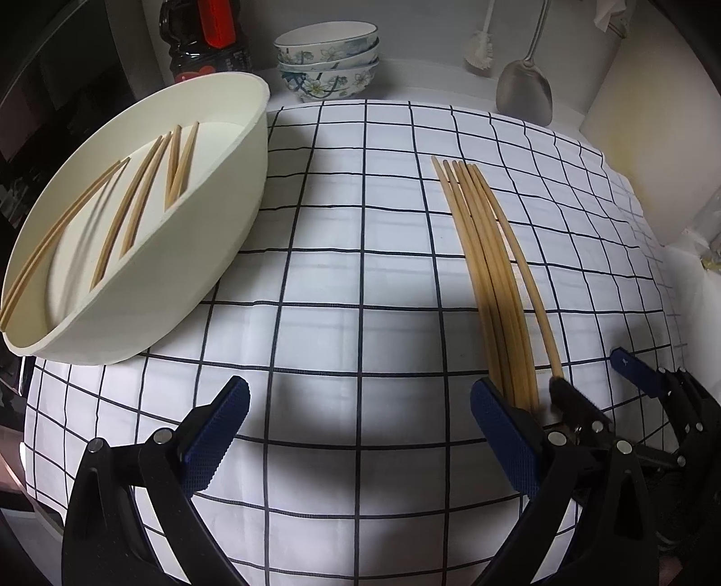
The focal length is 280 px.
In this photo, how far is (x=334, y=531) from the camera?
0.103 m

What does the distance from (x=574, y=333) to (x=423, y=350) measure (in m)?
0.118

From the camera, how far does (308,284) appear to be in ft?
0.534

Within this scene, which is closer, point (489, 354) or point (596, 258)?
point (489, 354)

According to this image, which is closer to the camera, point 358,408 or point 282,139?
point 358,408

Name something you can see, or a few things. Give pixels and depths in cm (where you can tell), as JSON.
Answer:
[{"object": "white brush", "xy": [480, 52]}, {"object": "pale wall", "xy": [639, 149]}, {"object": "dark sauce bottle", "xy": [203, 40]}, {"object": "cream oval holder", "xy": [216, 235], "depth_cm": 12.3}, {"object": "metal spatula", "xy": [525, 94], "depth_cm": 22.8}, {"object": "checked cloth", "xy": [360, 280], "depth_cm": 16.6}]

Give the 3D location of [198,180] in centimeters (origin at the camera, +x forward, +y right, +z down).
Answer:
(9.3, -6.7, -5.0)

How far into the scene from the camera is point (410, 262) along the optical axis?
17.2 cm

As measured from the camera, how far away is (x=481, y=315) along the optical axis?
157 millimetres

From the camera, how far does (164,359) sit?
138 mm

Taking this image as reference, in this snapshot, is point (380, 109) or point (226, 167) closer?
point (226, 167)

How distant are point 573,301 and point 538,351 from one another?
0.060 meters

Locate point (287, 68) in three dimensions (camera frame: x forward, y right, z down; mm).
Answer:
(208, -77, -246)

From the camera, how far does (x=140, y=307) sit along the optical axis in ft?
0.321

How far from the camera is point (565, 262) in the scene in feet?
0.588

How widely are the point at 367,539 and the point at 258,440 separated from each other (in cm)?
7.7

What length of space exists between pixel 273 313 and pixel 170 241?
7.5 centimetres

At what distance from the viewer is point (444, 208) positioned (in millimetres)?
194
